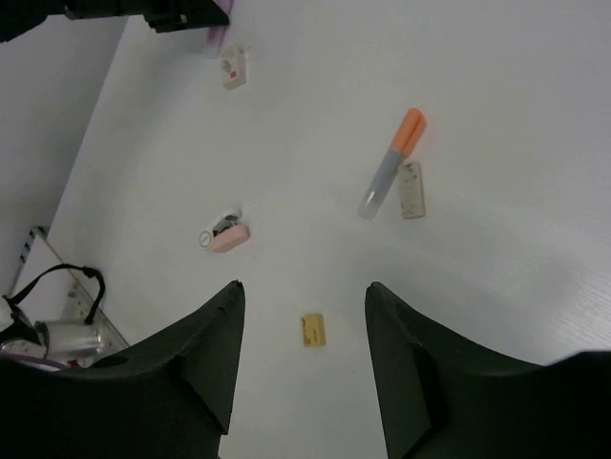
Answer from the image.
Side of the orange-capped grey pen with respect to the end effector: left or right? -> right
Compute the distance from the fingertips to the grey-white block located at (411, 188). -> About 246mm from the grey-white block located at (411, 188).
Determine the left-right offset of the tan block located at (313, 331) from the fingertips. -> It's 5mm right.
